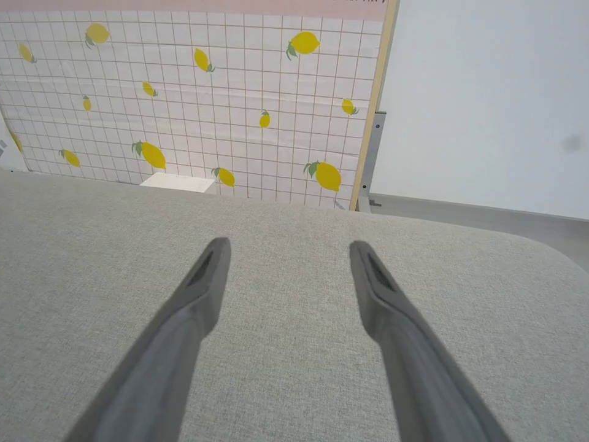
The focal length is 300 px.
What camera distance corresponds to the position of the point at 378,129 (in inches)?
39.57

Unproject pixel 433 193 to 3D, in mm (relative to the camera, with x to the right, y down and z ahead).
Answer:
(505, -101, 1118)

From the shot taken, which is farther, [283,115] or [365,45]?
[283,115]

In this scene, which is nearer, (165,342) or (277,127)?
(165,342)

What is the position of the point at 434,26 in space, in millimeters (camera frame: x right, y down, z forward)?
(394, -546, 849)

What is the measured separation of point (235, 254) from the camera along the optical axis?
0.340 m

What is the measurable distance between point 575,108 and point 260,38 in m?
0.947

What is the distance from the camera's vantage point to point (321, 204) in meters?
0.979

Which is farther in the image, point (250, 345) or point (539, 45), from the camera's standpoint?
point (539, 45)

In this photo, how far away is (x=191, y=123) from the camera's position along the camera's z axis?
0.920m

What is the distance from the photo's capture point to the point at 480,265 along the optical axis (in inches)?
14.46

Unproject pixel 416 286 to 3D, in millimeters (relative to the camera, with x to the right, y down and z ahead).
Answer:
(127, 69, 321)

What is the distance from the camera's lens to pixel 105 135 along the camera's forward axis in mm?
986

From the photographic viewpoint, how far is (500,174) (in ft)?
3.426

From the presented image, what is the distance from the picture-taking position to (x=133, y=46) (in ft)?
2.686

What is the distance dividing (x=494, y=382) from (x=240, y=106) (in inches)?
33.09

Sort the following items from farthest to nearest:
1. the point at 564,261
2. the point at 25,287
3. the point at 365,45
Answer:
the point at 365,45 > the point at 564,261 > the point at 25,287

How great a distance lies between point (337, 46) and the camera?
757 millimetres

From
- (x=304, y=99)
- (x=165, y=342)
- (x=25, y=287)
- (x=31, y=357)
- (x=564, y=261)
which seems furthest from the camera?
(x=304, y=99)

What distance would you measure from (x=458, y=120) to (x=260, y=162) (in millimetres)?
642

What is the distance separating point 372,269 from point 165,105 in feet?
3.208

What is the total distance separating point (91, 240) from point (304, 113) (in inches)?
26.15

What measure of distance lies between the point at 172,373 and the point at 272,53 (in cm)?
86.3
